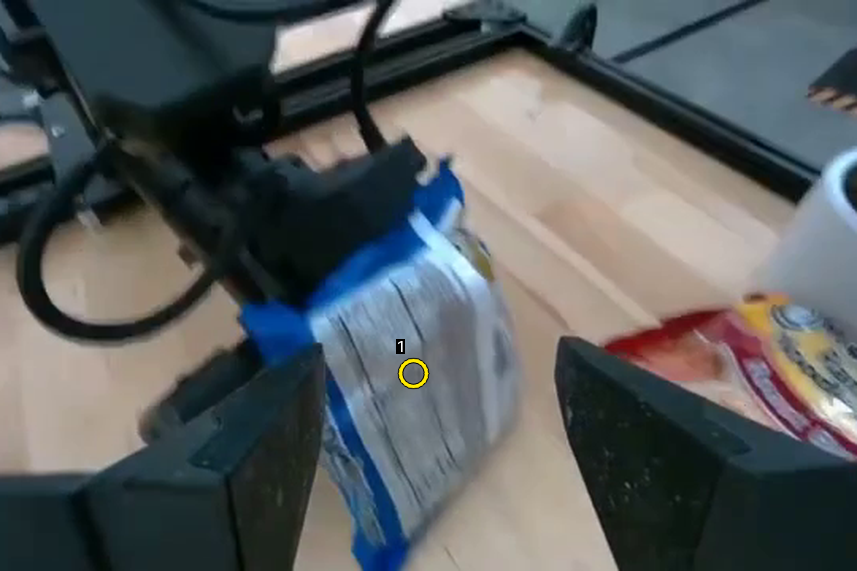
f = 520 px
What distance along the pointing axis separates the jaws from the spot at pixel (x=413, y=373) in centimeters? 7.1 centimetres ahead.
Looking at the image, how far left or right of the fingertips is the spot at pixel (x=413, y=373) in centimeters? Maybe 0.2 centimetres to the left.
